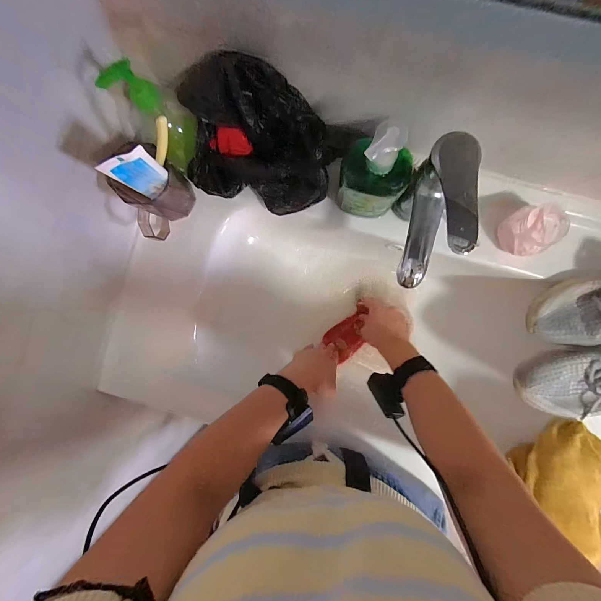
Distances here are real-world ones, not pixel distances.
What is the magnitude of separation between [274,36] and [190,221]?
0.27m

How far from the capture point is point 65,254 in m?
0.34

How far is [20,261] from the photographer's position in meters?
0.29

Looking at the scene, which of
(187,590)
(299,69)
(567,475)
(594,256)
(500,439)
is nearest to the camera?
(187,590)

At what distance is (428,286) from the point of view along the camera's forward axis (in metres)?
0.55

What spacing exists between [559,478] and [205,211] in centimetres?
62.2

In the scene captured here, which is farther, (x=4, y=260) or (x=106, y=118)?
(x=106, y=118)

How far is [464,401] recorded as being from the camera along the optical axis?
0.52 metres

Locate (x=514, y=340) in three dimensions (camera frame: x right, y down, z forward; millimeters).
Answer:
(341, 63, 460)

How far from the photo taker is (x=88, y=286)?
0.39 metres

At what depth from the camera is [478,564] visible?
8.74 inches

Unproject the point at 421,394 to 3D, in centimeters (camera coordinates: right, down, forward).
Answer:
(15.7, 12.2, 37.6)

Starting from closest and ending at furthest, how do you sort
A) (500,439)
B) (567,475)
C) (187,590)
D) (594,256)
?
(187,590), (567,475), (594,256), (500,439)

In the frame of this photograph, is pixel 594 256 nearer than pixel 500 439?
Yes

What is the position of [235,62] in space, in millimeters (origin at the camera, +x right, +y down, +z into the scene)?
(-75, -275, 333)

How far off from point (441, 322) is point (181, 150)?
1.698 feet

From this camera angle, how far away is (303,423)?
41.4cm

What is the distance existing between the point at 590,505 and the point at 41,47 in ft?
2.68

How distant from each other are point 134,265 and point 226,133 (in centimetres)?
24.4

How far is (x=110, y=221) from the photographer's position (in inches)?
15.84

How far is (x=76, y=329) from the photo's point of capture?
38.9 cm

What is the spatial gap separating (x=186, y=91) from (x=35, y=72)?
14.3 centimetres

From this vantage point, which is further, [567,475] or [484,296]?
[484,296]
